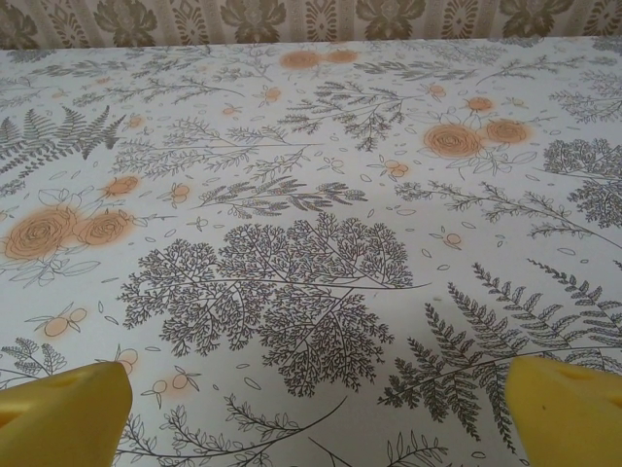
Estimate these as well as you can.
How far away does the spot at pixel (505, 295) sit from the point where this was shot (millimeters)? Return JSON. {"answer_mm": 188}
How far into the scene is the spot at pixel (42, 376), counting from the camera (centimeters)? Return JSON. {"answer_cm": 17.6}
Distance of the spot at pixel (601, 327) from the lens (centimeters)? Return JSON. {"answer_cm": 17.4}
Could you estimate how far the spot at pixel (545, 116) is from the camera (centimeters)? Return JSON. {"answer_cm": 28.6}
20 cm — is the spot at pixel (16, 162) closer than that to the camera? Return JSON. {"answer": false}
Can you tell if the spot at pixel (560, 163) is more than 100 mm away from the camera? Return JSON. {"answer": true}
